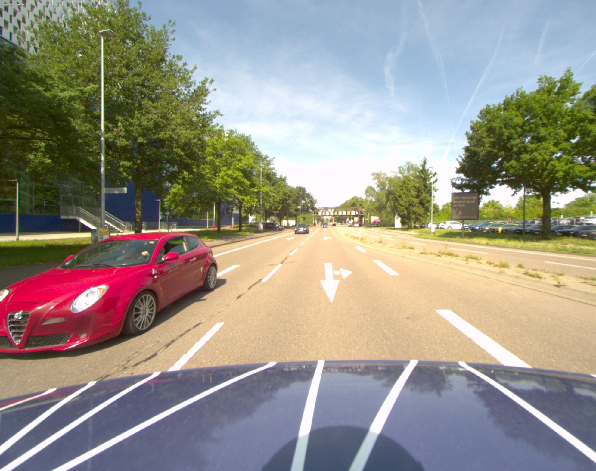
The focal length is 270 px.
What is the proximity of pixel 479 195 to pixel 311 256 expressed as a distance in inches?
814

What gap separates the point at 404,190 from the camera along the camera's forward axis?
184 feet

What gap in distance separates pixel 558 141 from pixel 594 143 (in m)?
2.05

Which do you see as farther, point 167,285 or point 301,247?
point 301,247

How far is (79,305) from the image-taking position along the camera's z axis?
3.75 meters

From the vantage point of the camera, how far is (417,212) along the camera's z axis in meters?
48.4

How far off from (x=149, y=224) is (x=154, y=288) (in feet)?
149

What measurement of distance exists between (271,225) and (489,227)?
35.7m

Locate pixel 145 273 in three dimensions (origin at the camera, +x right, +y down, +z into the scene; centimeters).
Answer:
(-238, 58, 460)

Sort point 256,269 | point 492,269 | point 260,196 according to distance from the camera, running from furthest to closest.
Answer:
point 260,196 > point 256,269 > point 492,269

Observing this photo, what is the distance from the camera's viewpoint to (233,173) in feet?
109

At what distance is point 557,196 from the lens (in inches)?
854

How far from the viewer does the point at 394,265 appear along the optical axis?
975 centimetres

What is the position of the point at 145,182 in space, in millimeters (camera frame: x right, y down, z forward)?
(-13583, -4787, 25921)

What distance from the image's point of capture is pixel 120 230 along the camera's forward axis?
33445mm

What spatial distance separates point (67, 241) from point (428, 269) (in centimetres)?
2487

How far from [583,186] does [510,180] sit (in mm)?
5334

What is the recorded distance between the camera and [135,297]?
4.15 meters

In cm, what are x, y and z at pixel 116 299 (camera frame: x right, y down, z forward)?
(-239, 84, 393)

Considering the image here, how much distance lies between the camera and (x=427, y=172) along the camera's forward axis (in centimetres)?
4724

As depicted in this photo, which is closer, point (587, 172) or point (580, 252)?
point (580, 252)

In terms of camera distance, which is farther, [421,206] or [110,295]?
[421,206]

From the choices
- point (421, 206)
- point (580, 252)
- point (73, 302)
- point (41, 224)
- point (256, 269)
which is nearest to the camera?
point (73, 302)
